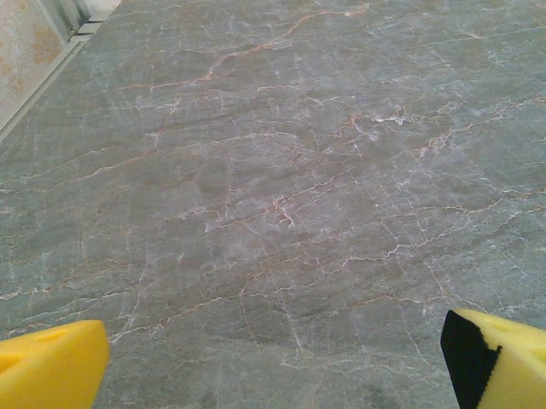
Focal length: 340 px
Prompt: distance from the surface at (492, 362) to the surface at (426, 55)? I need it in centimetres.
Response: About 27.2 centimetres.

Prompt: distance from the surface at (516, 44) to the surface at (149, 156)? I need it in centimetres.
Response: About 30.9 centimetres.

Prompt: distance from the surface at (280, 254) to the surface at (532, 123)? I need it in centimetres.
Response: About 19.2 centimetres.

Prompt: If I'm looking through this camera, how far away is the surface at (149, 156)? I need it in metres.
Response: Depth: 0.233 metres.

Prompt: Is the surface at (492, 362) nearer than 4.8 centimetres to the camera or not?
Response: No

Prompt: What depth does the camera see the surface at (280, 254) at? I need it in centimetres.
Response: It's roughly 17.9 centimetres from the lens.

